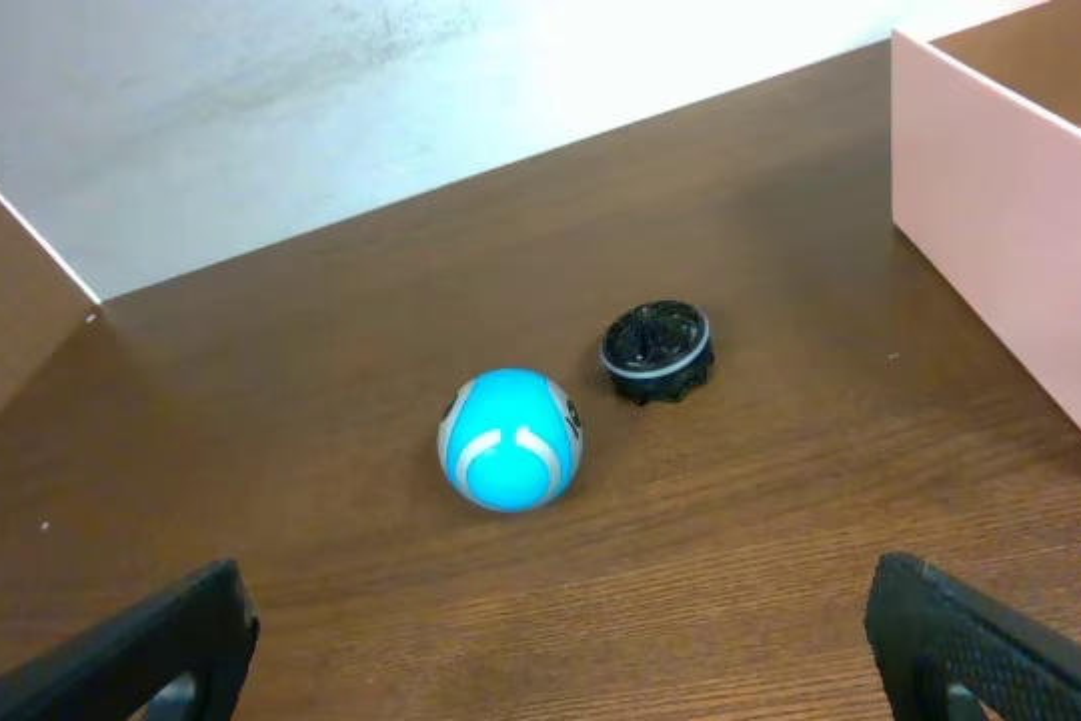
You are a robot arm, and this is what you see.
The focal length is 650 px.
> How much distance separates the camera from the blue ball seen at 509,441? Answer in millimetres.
250
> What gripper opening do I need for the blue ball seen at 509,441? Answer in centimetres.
5.7
